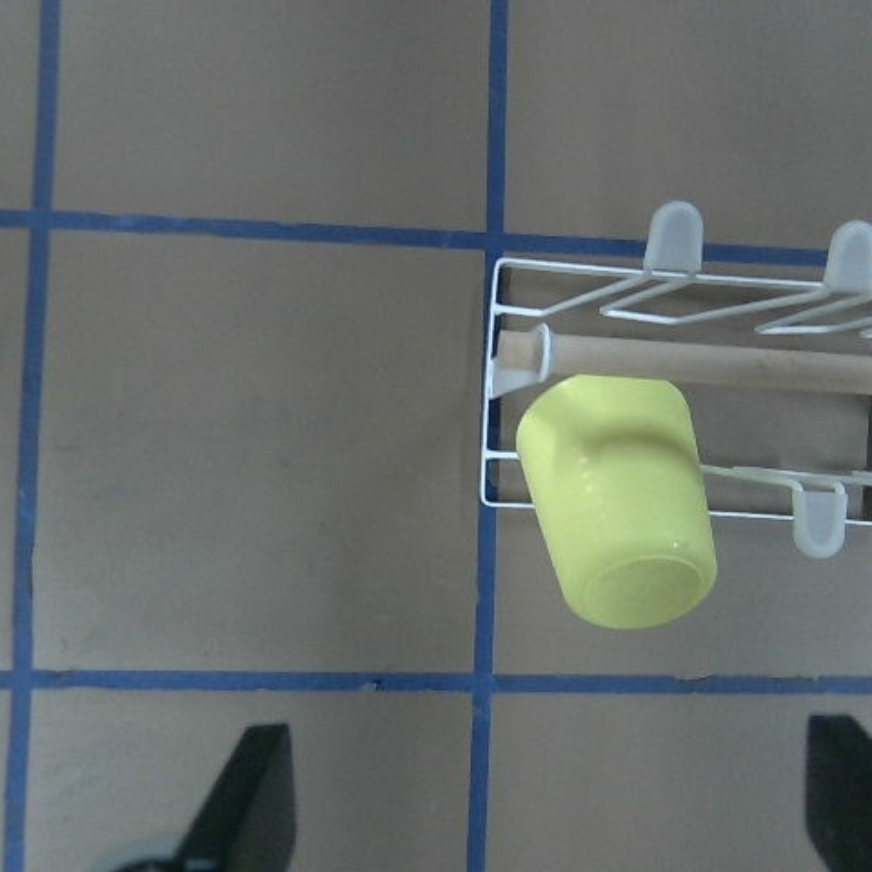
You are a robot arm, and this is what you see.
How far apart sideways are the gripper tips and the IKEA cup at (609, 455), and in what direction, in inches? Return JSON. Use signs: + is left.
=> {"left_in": -1.4}
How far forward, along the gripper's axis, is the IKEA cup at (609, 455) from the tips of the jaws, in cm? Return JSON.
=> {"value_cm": 16.3}
